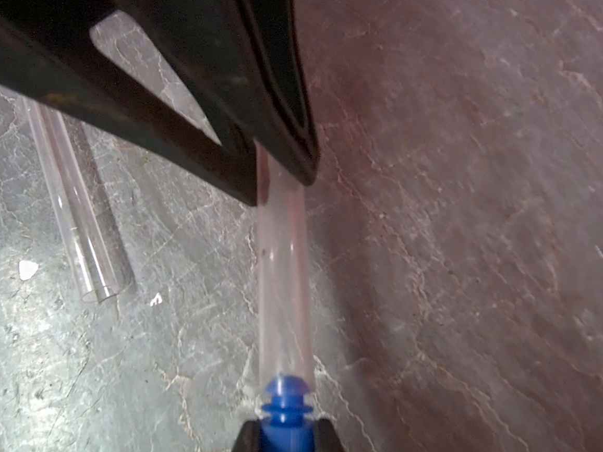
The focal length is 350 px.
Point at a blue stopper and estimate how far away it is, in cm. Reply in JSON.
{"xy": [285, 428], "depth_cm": 8.9}
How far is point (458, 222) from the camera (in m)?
0.177
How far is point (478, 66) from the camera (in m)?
0.208
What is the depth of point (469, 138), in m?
0.192
